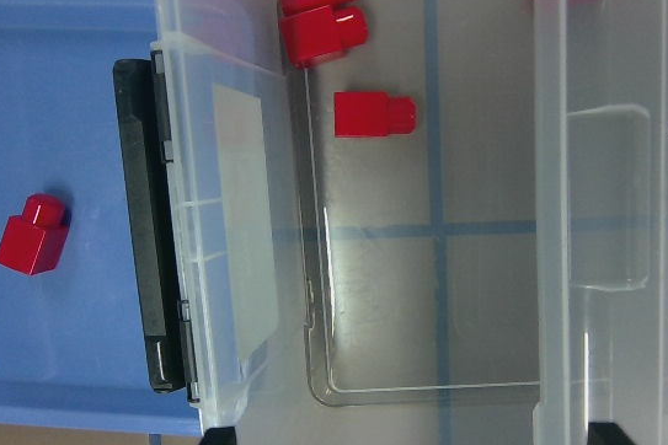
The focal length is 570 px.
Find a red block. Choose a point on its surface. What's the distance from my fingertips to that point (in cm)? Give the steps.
Where the fingertips would meet: pixel (408, 436), depth ≈ 16.0 cm
Red block: pixel (33, 239), depth ≈ 42.4 cm
Forward = object depth - fingertip depth = 42.4 - 16.0 = 26.4 cm
Right of the fingertips ≈ -25.8 cm
Down from the fingertips ≈ -5.2 cm
Total distance = √(forward² + right² + down²) = √(26.4² + (-25.8)² + (-5.2)²) = 37.3 cm
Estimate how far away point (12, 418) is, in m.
0.442
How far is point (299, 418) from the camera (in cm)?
43.0
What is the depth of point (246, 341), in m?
0.316
